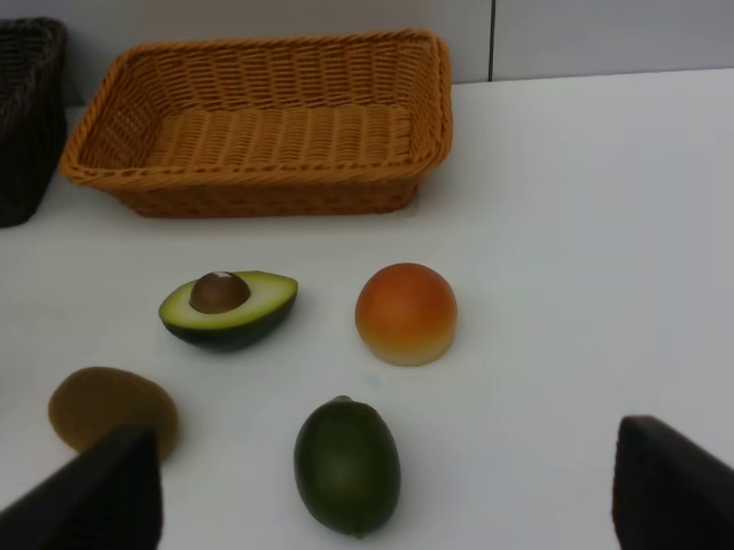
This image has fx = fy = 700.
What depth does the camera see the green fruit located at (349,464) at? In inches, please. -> 13.8
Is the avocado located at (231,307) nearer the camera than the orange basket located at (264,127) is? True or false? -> true
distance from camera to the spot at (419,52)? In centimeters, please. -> 62.8
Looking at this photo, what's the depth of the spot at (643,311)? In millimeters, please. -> 480
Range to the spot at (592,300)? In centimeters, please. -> 48.8
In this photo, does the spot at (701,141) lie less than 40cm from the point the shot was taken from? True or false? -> false
